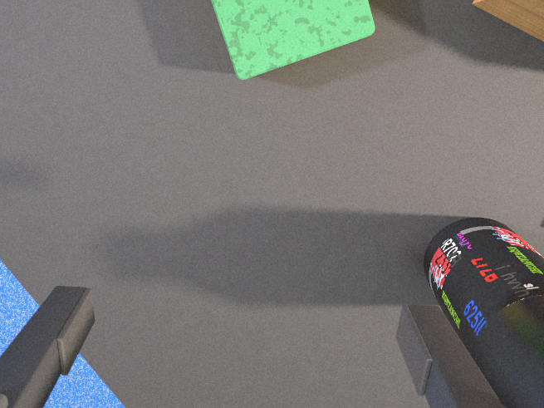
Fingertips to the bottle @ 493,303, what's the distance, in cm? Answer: approx. 11.8 cm
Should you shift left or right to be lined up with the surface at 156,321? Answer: left
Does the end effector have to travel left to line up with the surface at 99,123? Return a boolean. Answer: true
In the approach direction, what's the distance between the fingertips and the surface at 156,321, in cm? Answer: approx. 14.3 cm
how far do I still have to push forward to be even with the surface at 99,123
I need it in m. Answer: approx. 0.163 m
